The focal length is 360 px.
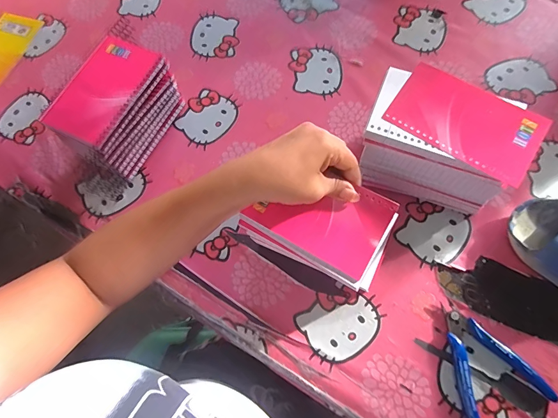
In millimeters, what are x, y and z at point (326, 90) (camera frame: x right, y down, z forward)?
(66, -164, 485)

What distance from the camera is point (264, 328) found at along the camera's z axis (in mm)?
389

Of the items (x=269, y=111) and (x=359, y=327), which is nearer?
(x=359, y=327)

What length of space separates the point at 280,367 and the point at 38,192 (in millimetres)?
366

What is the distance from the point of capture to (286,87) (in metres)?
0.490

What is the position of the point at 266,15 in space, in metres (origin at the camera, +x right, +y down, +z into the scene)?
(-0.020, -0.296, 0.529)

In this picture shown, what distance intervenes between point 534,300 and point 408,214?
0.151m

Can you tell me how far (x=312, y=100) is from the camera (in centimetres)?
48.2

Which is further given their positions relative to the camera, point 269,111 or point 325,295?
point 269,111

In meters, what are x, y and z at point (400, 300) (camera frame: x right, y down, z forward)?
(0.132, 0.099, 0.398)

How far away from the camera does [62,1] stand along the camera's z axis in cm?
56.0

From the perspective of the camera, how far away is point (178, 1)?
1.784 ft

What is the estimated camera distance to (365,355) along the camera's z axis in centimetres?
38.0

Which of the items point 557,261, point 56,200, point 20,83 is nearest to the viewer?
point 557,261

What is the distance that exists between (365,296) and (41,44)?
599 millimetres

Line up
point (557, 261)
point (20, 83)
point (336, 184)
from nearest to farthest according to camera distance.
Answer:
point (336, 184), point (557, 261), point (20, 83)

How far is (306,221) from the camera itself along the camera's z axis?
0.345 metres

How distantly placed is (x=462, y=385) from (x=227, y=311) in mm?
243

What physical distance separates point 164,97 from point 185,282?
0.734 feet

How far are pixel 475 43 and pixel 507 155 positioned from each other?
269 mm

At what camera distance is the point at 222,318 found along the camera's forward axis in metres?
0.393

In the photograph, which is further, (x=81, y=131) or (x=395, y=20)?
(x=395, y=20)

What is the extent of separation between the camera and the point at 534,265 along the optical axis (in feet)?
1.260
